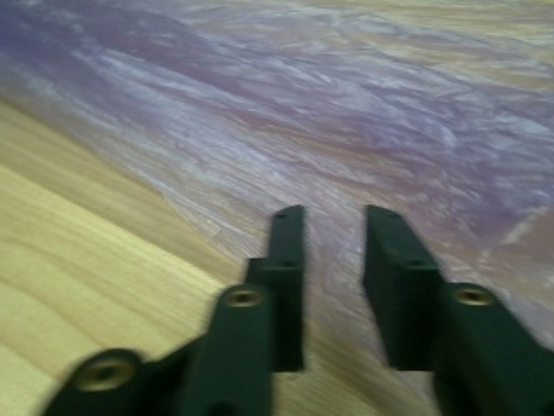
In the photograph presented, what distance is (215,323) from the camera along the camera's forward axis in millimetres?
61

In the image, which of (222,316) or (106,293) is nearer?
(222,316)

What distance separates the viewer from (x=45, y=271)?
0.128 meters

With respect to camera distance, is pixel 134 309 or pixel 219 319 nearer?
pixel 219 319

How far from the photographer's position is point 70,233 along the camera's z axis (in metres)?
0.136

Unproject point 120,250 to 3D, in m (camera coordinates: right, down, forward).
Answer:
(-0.054, 0.015, 0.133)

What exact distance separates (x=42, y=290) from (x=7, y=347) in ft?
0.059

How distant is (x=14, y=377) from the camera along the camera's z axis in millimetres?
109

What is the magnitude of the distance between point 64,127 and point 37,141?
0.012 metres

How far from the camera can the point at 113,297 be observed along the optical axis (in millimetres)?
123

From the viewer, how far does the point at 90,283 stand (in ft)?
0.412

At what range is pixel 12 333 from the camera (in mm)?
116

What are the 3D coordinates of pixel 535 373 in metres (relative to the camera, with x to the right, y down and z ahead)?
(0.035, 0.022, 0.048)

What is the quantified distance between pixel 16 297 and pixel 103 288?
0.084ft

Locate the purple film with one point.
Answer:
(419, 111)

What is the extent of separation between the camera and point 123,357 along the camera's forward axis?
0.198 feet

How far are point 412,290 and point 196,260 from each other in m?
0.082
